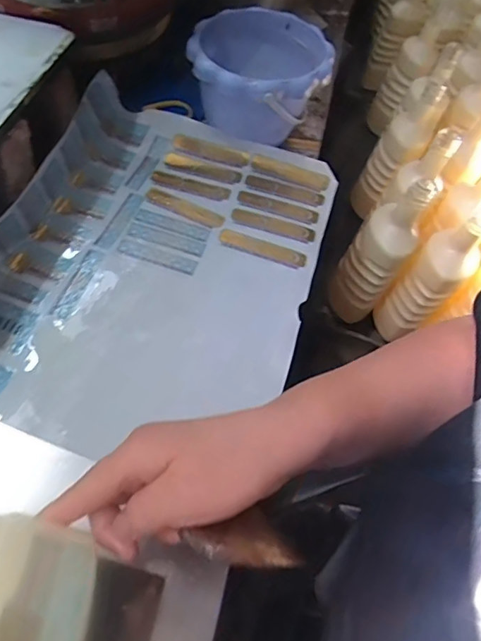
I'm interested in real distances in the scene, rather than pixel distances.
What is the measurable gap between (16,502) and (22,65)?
14.56 inches

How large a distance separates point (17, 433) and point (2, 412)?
0.022 m

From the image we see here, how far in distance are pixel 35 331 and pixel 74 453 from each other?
0.115 m

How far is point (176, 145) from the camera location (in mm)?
553

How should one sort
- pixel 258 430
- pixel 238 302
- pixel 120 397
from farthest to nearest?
pixel 238 302, pixel 120 397, pixel 258 430

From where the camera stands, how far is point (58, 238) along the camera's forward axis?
48.3 centimetres

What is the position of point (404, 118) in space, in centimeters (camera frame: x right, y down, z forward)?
(25.9, -32.3, 77.5)

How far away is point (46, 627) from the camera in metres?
0.237

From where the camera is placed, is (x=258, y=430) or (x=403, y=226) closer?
(x=258, y=430)

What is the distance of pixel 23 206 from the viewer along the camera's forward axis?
0.448 m

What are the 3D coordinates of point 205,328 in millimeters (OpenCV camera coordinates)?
(-33, 7, 459)

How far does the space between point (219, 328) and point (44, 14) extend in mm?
353

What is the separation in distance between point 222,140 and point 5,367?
1.144 ft

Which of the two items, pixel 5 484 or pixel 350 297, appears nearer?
pixel 5 484

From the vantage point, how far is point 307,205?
552 millimetres

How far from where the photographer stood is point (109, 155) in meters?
0.544

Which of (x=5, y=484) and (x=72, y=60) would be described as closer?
(x=5, y=484)

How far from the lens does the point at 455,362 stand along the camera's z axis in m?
0.356

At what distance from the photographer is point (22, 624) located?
232mm

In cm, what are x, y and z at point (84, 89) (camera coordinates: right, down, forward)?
(-17.1, -25.4, 50.6)

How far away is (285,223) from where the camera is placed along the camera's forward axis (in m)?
0.528

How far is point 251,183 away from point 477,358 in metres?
0.308

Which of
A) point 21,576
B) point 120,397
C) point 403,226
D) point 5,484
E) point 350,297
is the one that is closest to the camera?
point 21,576
